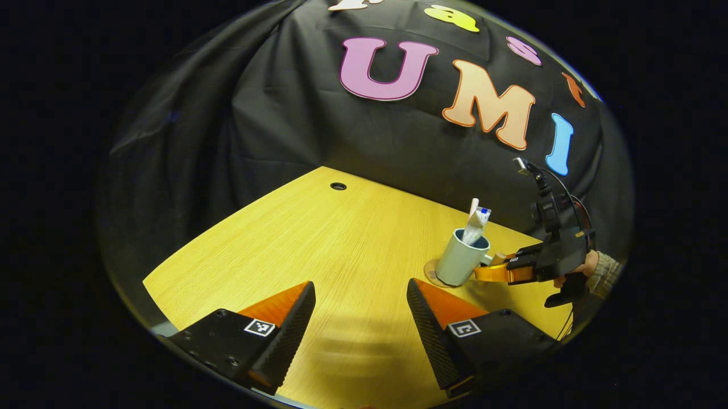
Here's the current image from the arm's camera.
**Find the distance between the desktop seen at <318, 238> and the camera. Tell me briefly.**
14.2 in or so.

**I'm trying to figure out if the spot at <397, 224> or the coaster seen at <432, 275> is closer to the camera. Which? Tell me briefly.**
The coaster seen at <432, 275> is closer.

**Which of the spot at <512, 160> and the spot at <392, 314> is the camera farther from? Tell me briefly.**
The more distant is the spot at <512, 160>.

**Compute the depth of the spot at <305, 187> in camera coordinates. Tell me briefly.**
It's about 20.9 in away.

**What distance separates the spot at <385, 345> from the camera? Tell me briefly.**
Its depth is about 7.3 in.

